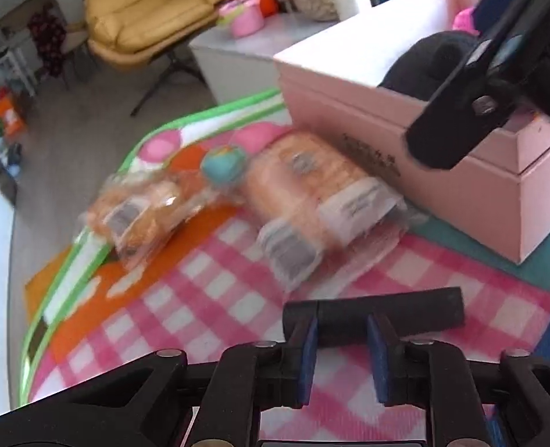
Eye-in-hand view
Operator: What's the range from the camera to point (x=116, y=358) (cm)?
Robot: 21.9
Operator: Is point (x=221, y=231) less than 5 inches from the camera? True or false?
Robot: false
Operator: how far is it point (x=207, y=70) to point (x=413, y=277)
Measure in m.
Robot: 1.247
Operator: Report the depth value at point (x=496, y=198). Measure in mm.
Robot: 161
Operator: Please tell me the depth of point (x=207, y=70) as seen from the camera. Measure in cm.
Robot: 129.8
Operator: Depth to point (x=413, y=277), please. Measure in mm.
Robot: 193
